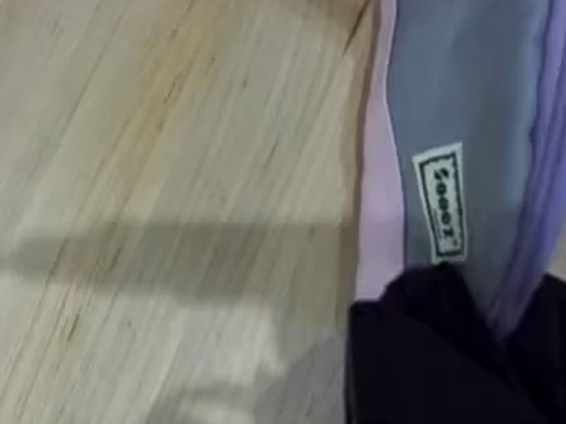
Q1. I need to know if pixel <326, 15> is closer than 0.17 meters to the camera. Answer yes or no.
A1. No.

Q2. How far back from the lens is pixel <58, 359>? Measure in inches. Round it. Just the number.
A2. 9

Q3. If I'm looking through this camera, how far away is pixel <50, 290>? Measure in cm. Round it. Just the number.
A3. 24

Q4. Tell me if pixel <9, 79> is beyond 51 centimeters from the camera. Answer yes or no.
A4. No.

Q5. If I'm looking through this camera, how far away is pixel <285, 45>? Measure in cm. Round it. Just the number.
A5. 26

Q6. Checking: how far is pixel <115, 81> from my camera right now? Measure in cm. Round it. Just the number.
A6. 26

